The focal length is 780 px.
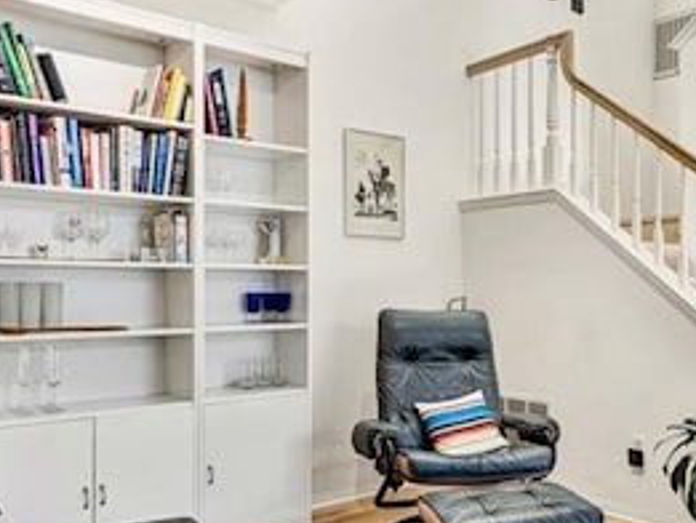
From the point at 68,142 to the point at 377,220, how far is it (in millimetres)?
1688

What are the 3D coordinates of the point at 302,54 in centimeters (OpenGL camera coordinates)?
(-19, 97, -372)

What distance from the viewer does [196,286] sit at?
11.1 ft

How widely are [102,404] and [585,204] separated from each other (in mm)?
2447

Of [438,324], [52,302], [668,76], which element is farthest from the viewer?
[668,76]

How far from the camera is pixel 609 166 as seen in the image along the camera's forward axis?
17.7ft

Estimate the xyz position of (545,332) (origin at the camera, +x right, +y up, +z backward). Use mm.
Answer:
(1080, -383, -4084)

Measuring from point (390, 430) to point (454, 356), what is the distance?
636mm

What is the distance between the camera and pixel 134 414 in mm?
3164

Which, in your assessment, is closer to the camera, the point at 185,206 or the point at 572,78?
the point at 185,206

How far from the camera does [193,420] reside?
3.31 metres

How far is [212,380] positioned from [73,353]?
619mm

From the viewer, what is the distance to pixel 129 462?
3138 mm

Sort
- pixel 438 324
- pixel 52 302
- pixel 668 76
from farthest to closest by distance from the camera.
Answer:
pixel 668 76
pixel 438 324
pixel 52 302

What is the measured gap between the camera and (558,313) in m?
4.01

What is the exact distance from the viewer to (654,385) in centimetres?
350

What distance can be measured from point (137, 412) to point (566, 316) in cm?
213

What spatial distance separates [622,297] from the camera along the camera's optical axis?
367cm

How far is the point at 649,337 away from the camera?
3.53 m

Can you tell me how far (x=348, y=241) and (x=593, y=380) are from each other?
1493 mm

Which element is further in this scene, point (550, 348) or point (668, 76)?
point (668, 76)

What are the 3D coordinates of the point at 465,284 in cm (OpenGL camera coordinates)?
(73, -14, -464)
